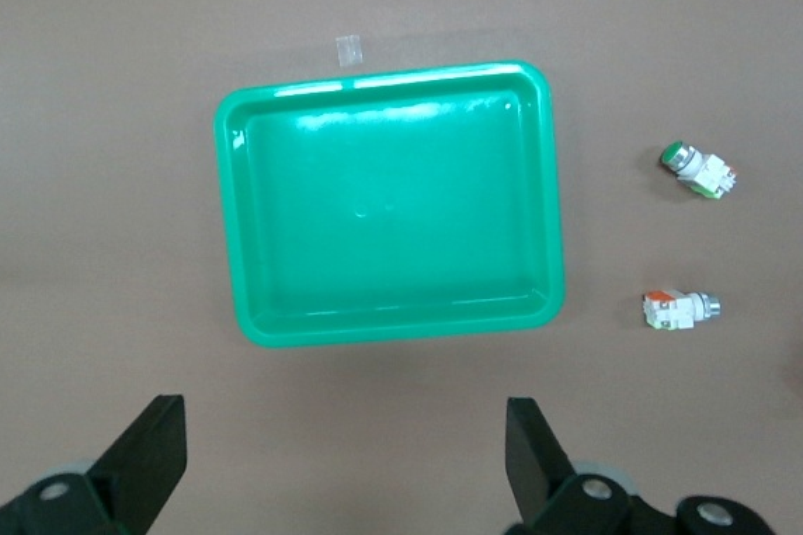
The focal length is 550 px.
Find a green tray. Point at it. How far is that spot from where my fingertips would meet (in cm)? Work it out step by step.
Where the fingertips would meet: at (347, 409), depth ≈ 16.4 cm
Green tray: at (393, 207), depth ≈ 56.5 cm
Ahead = object depth − fingertip depth = 56.5 − 16.4 = 40.1 cm
Right of the fingertips ≈ 2.2 cm
Down from the fingertips ≈ -5.9 cm
Straight-line distance = √(ahead² + right² + down²) = √(40.1² + 2.2² + (-5.9)²) = 40.6 cm
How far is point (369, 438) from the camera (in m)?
0.590
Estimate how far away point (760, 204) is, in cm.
54.2
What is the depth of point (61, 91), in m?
0.577
